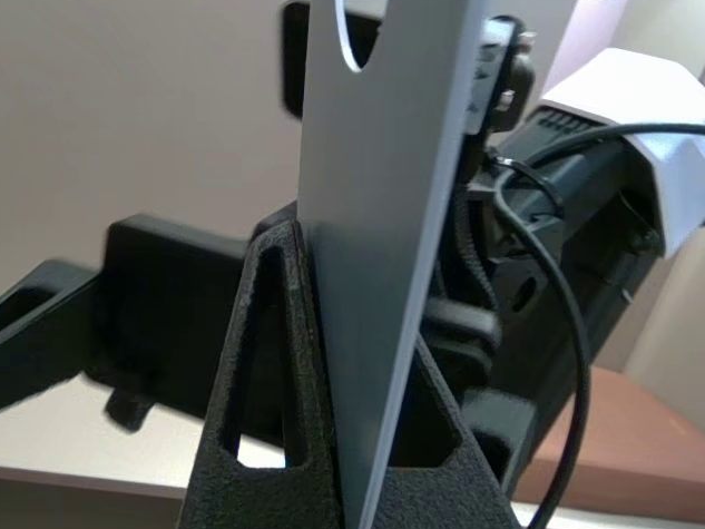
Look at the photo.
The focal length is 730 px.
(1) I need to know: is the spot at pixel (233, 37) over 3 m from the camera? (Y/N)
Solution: N
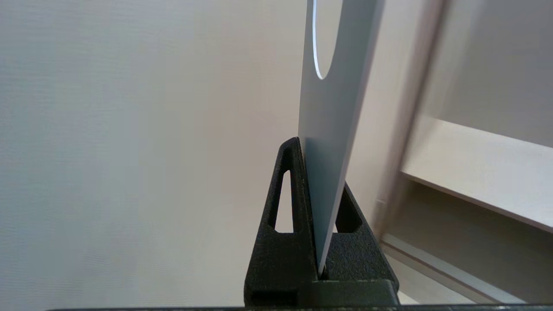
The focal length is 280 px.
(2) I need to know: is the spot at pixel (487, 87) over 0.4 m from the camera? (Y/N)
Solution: Y
